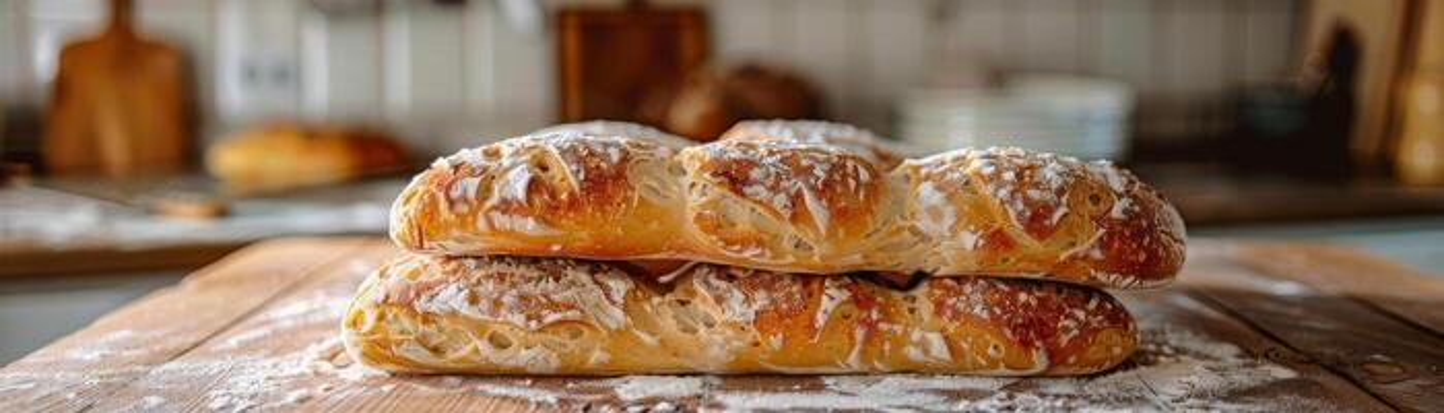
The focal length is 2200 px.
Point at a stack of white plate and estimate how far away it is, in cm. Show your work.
Position in the image: (1024, 116)
Edges: (902, 118), (1127, 114)
Size in the image = √((1127 - 902)² + (118 - 114)²) = 225 px
Actual size ≈ 26.9 cm
Distance from the camera = focal length × actual size / size in the image = 2200 × 26.9 / 225 = 263.0 cm
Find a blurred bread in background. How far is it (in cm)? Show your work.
Position in the image: (302, 155)
Edges: (207, 162), (405, 149)
Size in the image = √((405 - 207)² + (162 - 149)²) = 198 px
Actual size ≈ 23.4 cm
Distance from the camera = focal length × actual size / size in the image = 2200 × 23.4 / 198 = 260.0 cm
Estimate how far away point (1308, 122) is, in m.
2.785
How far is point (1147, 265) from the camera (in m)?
1.510
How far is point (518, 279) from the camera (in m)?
1.493
